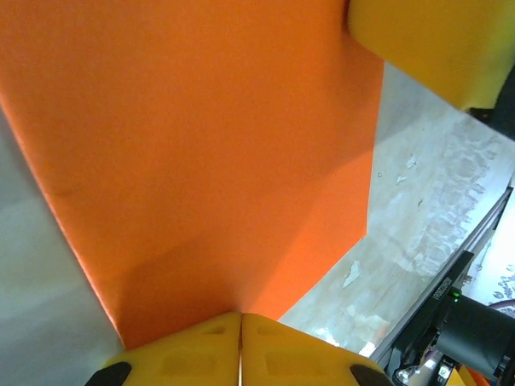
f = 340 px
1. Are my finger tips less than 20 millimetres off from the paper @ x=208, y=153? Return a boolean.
false
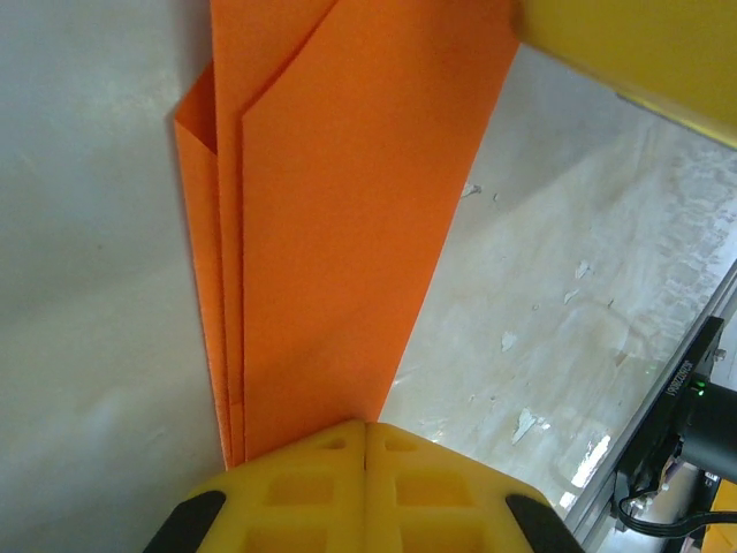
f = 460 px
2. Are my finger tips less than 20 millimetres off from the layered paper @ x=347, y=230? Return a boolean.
false
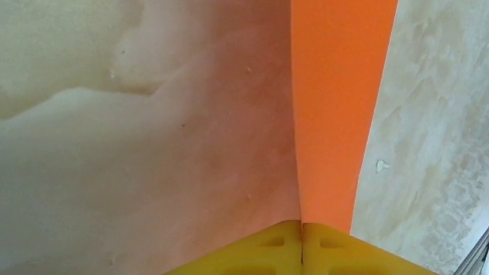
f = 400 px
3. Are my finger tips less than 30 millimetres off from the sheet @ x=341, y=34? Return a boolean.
false
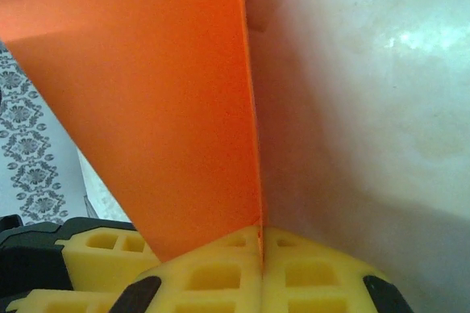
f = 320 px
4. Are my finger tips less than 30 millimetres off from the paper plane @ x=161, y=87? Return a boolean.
false
